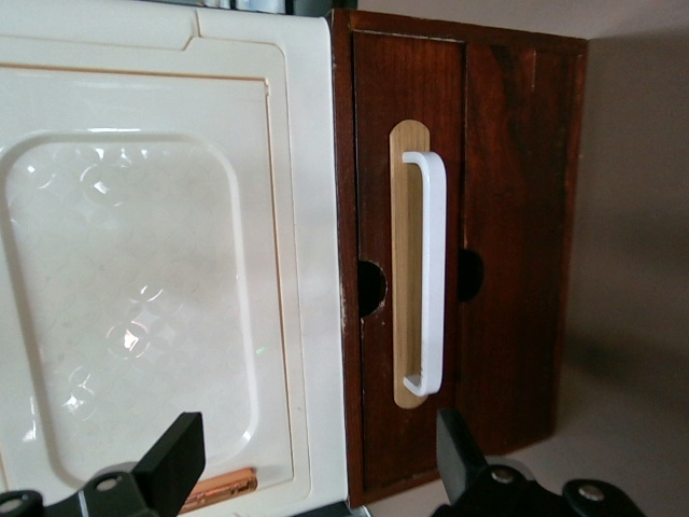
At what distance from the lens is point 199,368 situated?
10.11 inches

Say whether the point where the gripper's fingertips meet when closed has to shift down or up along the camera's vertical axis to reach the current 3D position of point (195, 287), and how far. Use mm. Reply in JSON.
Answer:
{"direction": "up", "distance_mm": 39}

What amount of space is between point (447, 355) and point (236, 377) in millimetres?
157

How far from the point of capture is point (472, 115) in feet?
0.935

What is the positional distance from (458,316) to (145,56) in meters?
0.258

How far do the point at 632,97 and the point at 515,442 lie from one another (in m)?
0.290

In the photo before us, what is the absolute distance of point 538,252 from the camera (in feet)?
1.091

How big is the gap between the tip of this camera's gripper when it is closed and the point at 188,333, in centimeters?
12.0

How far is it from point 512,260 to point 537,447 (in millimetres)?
210

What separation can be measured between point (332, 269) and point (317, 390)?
0.283 ft

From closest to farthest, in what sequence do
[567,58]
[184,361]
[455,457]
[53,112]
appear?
[455,457] → [53,112] → [184,361] → [567,58]

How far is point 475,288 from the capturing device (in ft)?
1.038

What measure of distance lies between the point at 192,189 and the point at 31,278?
93 millimetres

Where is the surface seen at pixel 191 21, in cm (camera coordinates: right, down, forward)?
(-8.1, -12.6, 21.5)

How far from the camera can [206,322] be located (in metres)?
0.252

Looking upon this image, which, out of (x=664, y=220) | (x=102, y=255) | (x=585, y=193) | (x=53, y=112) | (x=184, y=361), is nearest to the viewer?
(x=53, y=112)

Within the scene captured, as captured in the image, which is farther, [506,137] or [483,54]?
[506,137]

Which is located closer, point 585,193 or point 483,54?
point 483,54

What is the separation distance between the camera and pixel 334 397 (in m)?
0.296

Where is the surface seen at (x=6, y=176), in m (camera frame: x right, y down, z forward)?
(-0.165, -0.043, 0.201)

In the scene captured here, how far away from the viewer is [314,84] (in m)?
0.245

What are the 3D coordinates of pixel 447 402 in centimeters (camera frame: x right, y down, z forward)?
(7.9, 11.0, 33.1)

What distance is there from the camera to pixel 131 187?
0.728ft

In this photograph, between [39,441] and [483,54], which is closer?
[39,441]

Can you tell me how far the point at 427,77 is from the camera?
0.269 metres

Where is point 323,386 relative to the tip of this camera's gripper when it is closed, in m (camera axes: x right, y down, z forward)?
(-0.005, 0.032, 0.127)

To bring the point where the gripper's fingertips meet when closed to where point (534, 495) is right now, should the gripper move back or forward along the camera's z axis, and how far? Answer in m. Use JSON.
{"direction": "back", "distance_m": 0.065}
